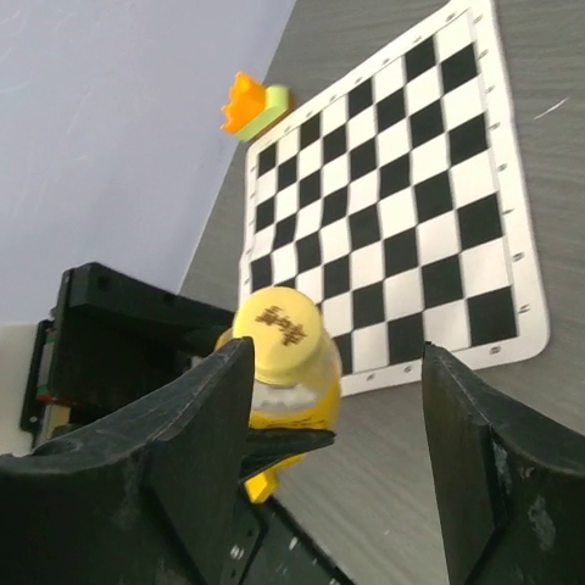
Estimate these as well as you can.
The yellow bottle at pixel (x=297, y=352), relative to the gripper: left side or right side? Left
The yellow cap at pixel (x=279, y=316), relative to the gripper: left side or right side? Left
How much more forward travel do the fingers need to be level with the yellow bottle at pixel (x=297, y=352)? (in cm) Roughly 1.0 centimetres
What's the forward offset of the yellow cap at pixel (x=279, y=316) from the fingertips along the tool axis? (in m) Roughly 0.021 metres
